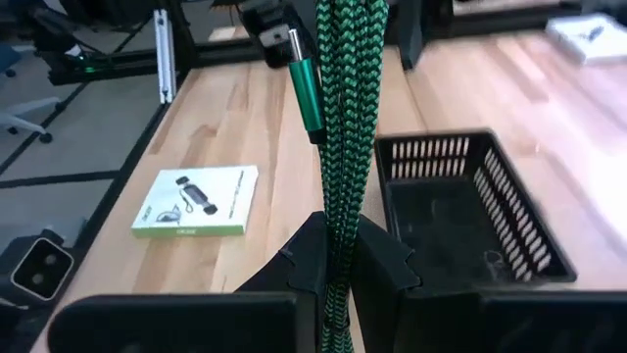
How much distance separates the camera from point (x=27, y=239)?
approx. 10.6 in
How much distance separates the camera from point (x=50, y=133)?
approx. 82.6 in
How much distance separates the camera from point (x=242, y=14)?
approx. 9.2 in
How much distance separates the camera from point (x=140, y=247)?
approx. 12.5 in
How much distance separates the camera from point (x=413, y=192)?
approx. 12.7 in
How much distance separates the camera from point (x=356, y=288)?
approx. 3.6 in
